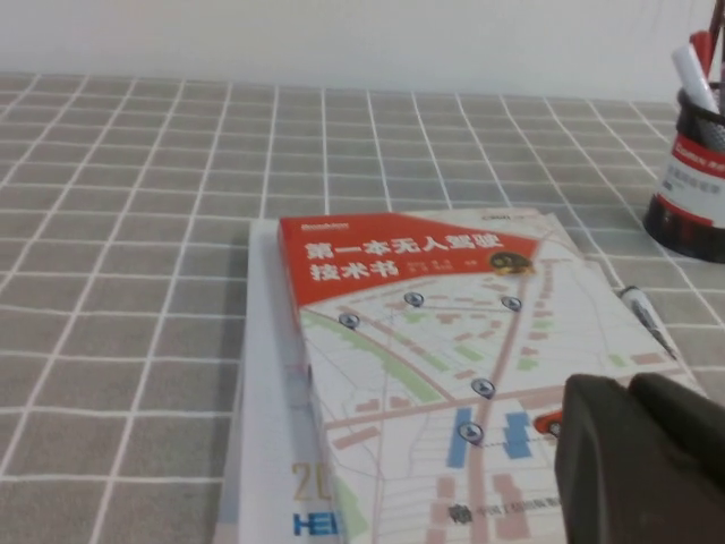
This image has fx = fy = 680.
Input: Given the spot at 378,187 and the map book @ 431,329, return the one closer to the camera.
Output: The map book @ 431,329.
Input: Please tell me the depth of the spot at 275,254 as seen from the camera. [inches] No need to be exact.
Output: Around 17 inches.
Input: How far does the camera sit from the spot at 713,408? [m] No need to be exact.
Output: Around 0.10 metres.
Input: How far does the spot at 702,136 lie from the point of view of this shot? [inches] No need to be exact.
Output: Around 18 inches.
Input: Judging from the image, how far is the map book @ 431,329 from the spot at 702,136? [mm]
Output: Around 251 millimetres.
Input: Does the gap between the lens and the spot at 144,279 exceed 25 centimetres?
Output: Yes.
